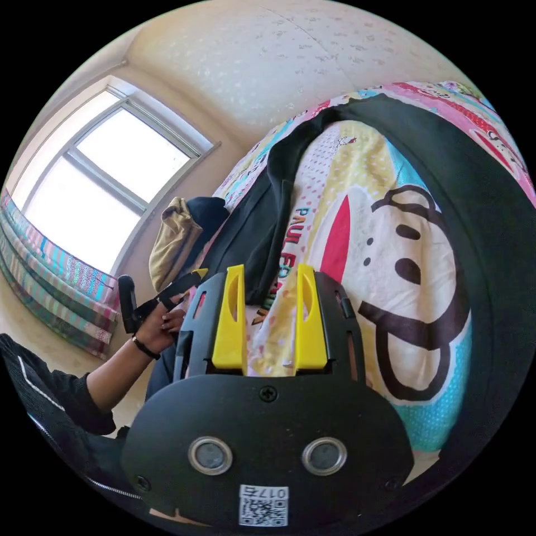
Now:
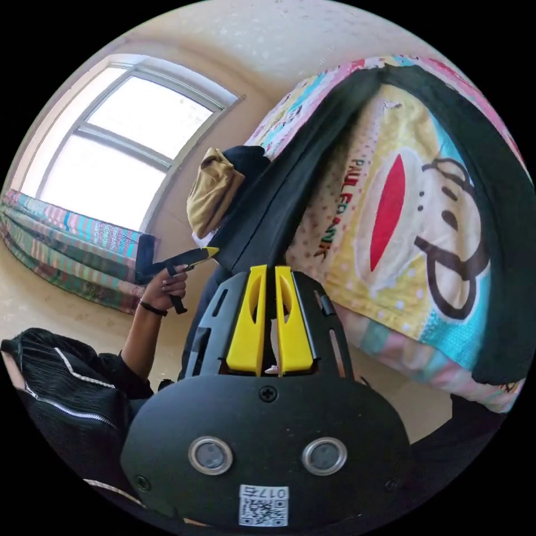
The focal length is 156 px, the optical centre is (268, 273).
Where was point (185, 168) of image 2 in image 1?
[157, 214]
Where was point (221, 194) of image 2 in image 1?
[178, 246]
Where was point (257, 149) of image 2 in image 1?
[218, 201]
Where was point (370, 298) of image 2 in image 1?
hidden
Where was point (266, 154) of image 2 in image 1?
[226, 205]
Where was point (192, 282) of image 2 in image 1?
hidden
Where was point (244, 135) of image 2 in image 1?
[216, 184]
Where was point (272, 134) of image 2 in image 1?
[237, 184]
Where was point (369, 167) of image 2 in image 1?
[314, 217]
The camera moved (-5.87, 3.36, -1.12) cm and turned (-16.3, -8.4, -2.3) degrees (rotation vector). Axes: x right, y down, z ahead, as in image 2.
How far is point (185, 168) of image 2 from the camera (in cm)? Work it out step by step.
Match in image 1: (157, 214)
Lens distortion: too large to triangulate
Estimated depth ≈ 98.8 cm
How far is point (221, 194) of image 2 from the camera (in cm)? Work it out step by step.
Match in image 1: (178, 246)
Lens distortion: too large to triangulate
Estimated depth ≈ 41.9 cm
